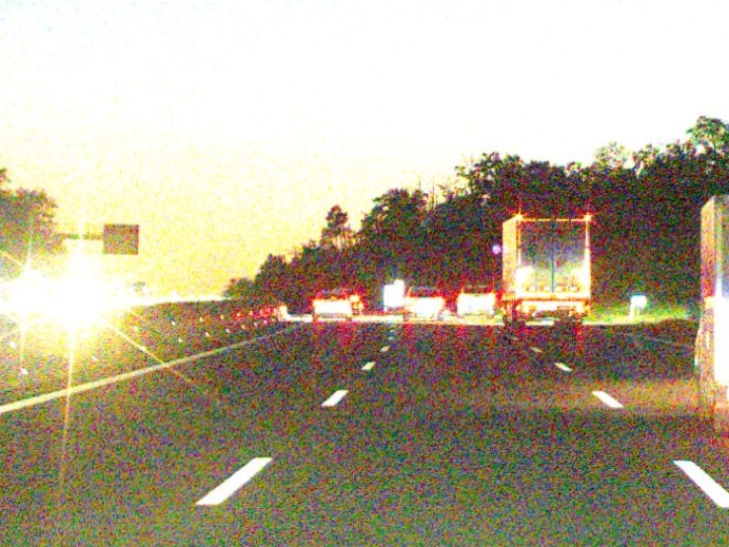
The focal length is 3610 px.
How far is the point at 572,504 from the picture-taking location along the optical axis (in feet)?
79.8

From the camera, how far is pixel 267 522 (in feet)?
73.2

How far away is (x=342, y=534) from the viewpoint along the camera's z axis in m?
21.2

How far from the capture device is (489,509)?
77.7 feet

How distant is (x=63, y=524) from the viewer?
22082 millimetres

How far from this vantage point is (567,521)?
22.5 metres

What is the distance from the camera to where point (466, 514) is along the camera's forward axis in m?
23.2

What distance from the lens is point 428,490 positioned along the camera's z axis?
25890mm

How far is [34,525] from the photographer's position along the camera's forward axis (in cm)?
2202

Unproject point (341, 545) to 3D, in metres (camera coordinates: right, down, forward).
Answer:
(-0.13, 1.51, 20.18)

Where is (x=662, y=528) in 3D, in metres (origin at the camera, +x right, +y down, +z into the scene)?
(1.80, 1.53, 21.79)
